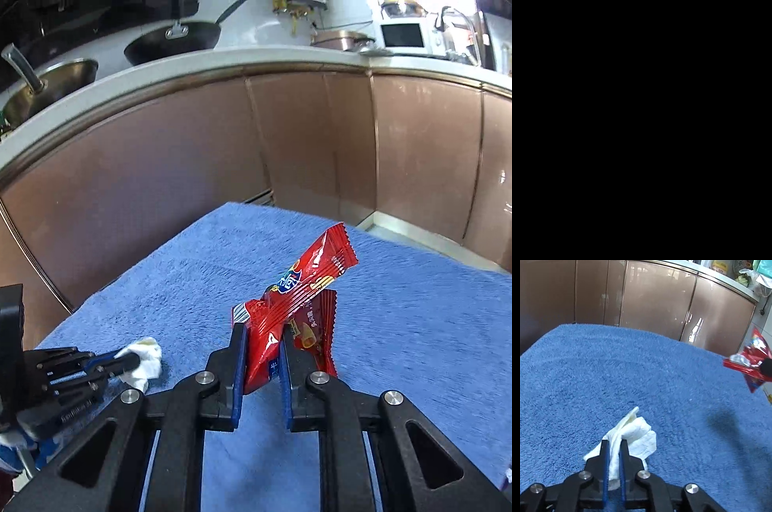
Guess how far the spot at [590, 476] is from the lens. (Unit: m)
~0.069 m.
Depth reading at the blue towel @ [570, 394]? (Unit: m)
~0.192 m.
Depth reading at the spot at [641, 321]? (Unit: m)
~1.056 m.
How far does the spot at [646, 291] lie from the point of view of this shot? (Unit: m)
~0.909 m.
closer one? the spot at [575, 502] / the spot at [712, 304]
The spot at [575, 502].
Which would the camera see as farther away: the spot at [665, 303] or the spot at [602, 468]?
The spot at [665, 303].
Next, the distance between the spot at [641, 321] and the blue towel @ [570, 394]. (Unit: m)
~0.985 m.
